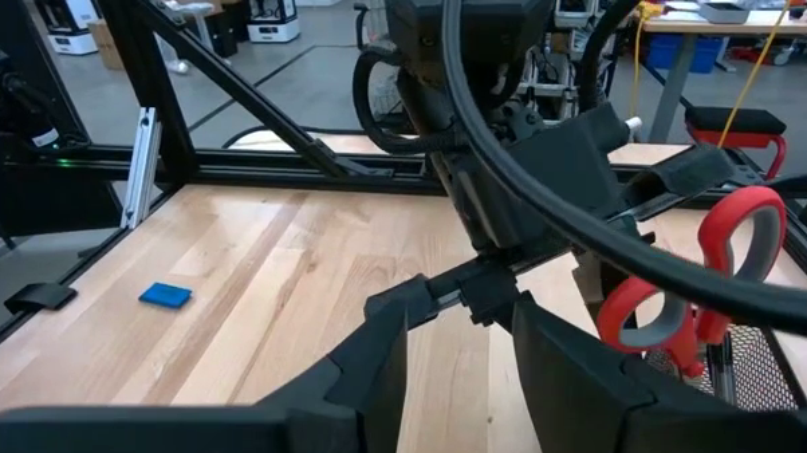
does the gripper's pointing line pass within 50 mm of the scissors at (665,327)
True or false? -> False.
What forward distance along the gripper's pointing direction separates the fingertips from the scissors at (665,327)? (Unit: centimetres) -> About 6.5 cm.
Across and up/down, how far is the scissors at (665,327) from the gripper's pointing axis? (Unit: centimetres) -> 9.6 cm to the right; 4.3 cm down.
